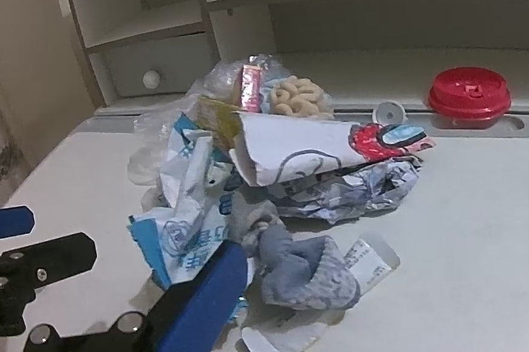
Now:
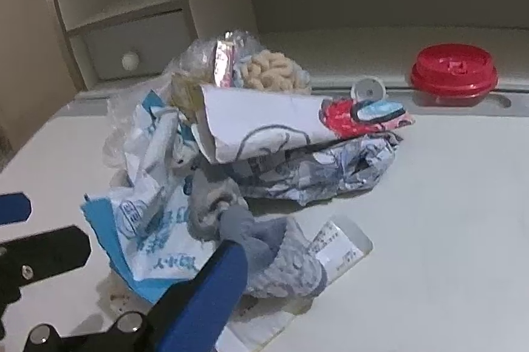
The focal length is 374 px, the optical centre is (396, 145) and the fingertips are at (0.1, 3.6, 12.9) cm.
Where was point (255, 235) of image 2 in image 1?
[295, 252]
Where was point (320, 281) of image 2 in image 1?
[354, 294]
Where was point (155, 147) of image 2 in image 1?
[194, 170]
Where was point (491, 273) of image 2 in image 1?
[508, 287]
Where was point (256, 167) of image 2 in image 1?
[290, 189]
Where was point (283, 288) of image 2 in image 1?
[323, 301]
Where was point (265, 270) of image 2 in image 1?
[306, 285]
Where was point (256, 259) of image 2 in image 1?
[297, 274]
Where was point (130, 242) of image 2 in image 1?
[174, 260]
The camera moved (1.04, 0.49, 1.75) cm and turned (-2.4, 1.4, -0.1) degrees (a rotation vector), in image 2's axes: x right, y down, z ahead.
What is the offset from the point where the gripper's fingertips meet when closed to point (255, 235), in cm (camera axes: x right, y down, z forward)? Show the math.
In image 1: (295, 252)
Lens distortion: too large to triangulate
Estimated depth: about 16.2 cm
Right of the camera: about -6.6 cm
Down from the camera: about 4.2 cm
Offset = (right, down, depth) - fingertips = (-6.6, 4.2, 16.2) - (0.1, 3.6, 12.9) = (-6.7, 0.6, 3.3) cm
Between the fingers? no
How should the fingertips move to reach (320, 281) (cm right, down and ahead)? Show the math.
In image 1: (354, 294)
Lens distortion: too large to triangulate
Estimated depth: about 17.3 cm
Right of the camera: about -3.8 cm
Down from the camera: about 6.7 cm
Offset = (right, down, depth) - fingertips = (-3.8, 6.7, 17.3) - (0.1, 3.6, 12.9) = (-3.9, 3.1, 4.4) cm
Between the fingers? no
